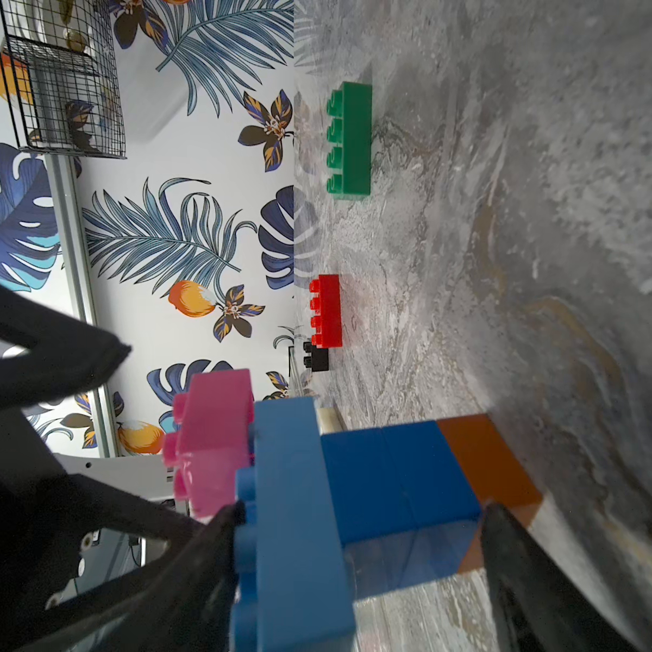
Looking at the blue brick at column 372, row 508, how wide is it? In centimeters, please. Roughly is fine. roughly 2 centimeters
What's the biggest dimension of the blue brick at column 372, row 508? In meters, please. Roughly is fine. roughly 0.03 meters
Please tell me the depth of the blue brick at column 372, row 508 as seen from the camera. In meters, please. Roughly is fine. roughly 0.09 meters
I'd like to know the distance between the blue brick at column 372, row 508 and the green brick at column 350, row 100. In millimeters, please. roughly 221 millimeters
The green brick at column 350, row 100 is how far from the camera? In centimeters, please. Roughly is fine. roughly 23 centimeters
